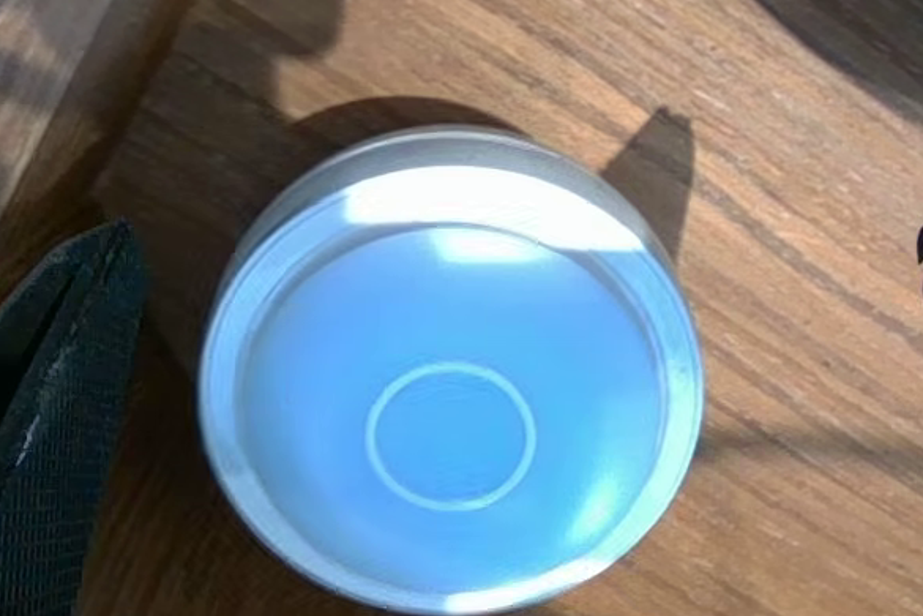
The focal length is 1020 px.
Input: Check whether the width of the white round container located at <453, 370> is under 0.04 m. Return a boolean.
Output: false
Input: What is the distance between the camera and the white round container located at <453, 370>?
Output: 0.148 m
